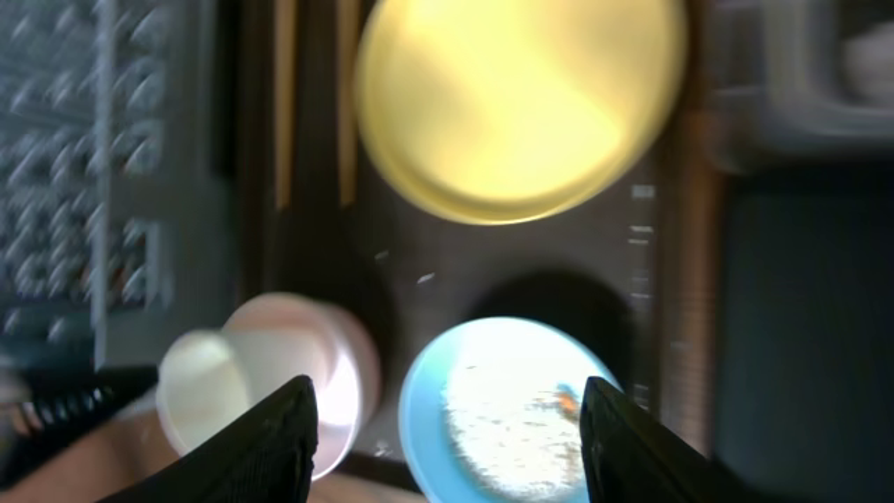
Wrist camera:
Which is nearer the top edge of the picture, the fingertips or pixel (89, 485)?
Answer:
The fingertips.
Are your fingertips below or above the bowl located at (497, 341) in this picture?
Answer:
Below.
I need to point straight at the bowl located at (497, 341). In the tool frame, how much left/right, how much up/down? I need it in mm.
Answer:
Right 33mm / down 96mm.
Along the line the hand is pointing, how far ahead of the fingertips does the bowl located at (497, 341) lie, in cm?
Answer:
15.8cm.
